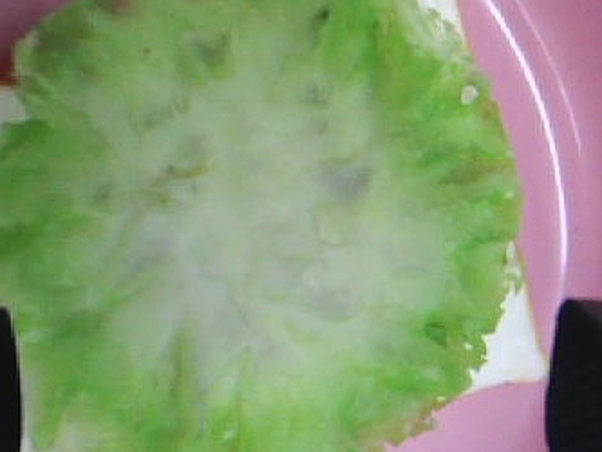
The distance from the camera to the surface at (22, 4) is 174 mm.
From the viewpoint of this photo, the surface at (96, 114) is 163 mm away.
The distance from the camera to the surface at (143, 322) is 171 mm.
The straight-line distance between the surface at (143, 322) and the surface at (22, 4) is 67 mm.
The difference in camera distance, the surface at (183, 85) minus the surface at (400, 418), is -30 mm.
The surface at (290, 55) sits 176 mm from the camera.
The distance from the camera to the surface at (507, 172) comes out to 196 mm.
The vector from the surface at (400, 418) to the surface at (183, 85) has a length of 86 mm.
